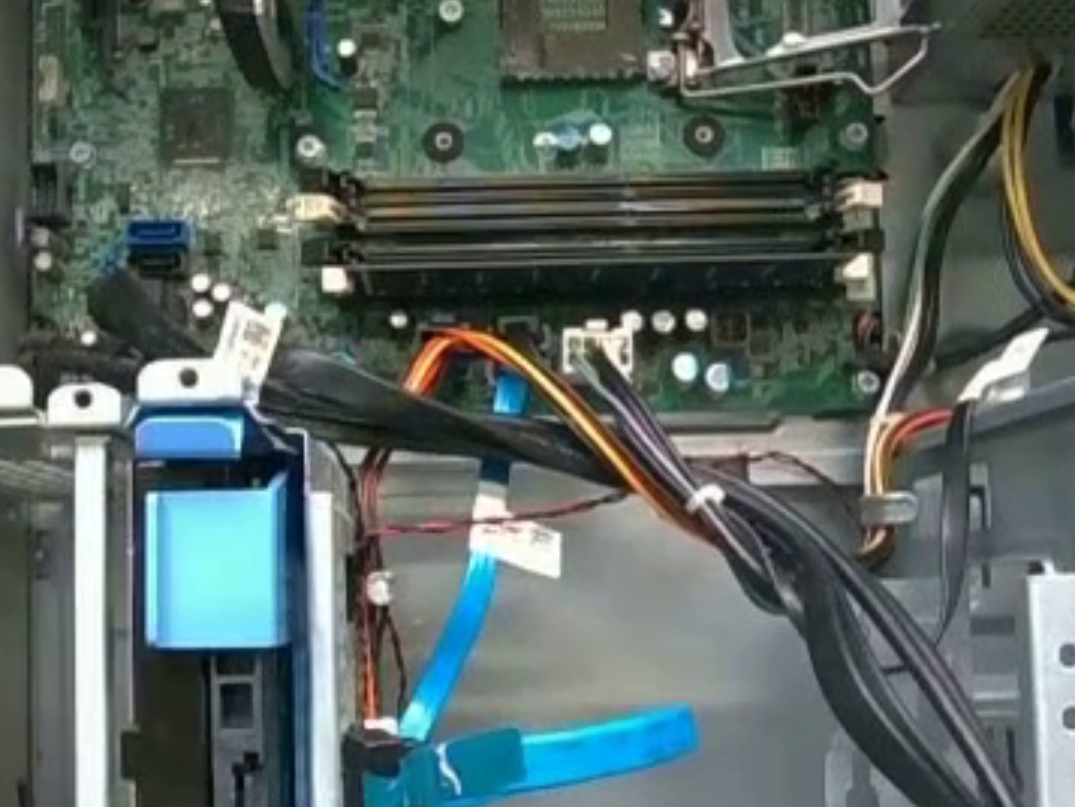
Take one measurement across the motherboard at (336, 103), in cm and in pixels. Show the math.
Physical span ≈ 24.1 cm
Edges: (34, 103), (871, 103)
Span in the image = 871 - 34 = 837 px
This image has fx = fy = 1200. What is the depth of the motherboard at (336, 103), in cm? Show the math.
Distance = focal length × physical span / span in the image = 1200 × 24.1 / 837 = 34.6 cm
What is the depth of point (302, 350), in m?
0.273
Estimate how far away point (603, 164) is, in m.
0.343
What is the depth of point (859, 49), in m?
0.325
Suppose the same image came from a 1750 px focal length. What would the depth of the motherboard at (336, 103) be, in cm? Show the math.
Distance = focal length × physical span / span in the image = 1750 × 24.1 / 837 = 50.4 cm
